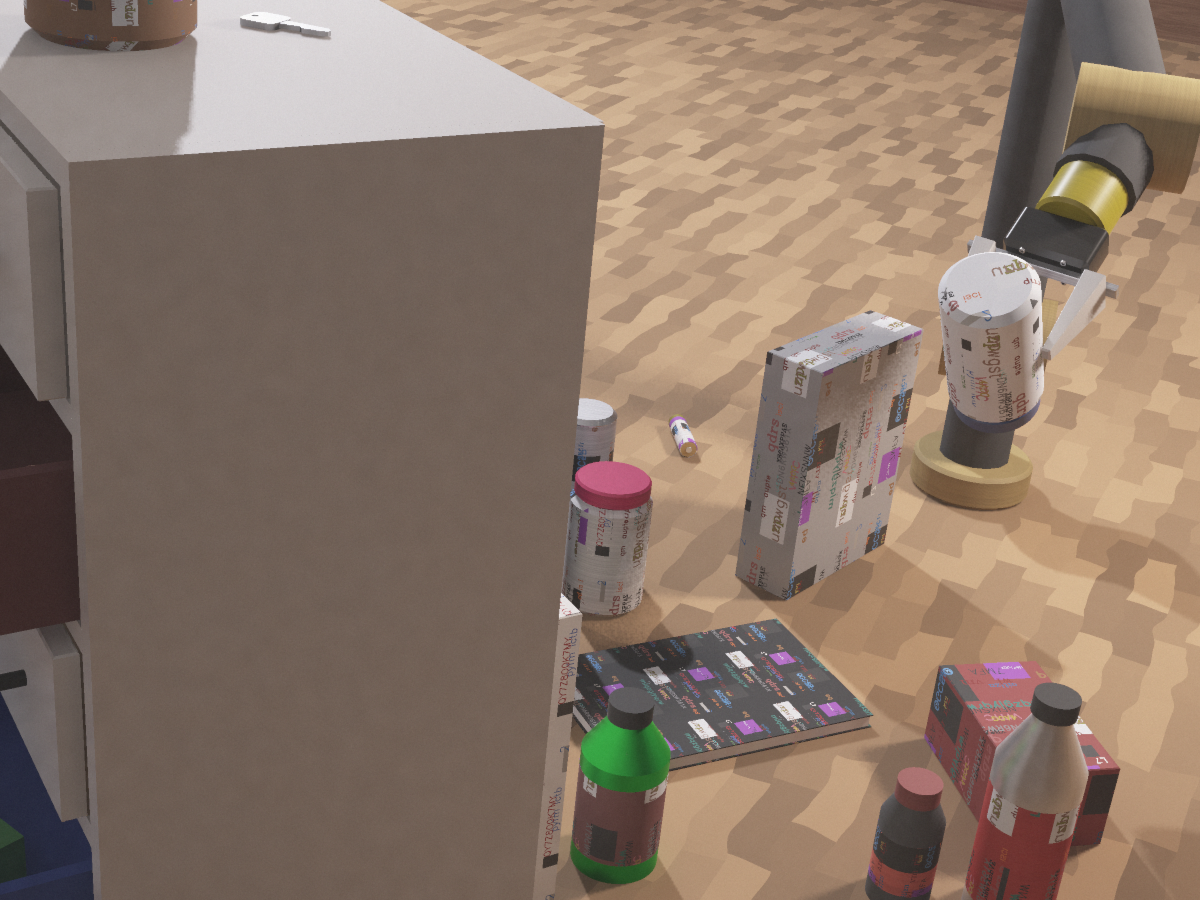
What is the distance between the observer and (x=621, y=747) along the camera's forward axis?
1120 millimetres

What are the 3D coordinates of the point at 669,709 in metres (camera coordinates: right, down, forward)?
(0.053, 0.199, 1.326)

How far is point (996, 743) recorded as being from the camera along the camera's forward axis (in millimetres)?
1226

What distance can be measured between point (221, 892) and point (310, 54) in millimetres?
412

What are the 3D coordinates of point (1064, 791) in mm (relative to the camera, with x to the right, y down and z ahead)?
(293, 216, 1092)

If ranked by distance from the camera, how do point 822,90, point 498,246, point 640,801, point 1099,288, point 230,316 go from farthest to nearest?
point 822,90, point 1099,288, point 640,801, point 498,246, point 230,316

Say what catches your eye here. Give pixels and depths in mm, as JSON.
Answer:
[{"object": "key", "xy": [280, 23], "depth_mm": 883}, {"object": "bottle", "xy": [621, 792], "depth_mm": 1123}]

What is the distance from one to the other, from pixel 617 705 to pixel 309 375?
0.441 metres

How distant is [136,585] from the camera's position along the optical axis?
0.751m

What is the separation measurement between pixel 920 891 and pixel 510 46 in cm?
243.7

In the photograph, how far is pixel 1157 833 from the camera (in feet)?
4.134

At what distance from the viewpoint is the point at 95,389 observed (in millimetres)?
702

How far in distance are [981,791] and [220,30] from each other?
753 millimetres

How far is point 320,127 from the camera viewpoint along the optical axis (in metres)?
0.732

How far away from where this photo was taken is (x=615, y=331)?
2.044m

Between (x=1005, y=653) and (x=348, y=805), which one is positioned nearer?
(x=348, y=805)

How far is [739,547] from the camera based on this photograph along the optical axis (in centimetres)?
153.1

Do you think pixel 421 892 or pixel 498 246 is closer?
pixel 498 246
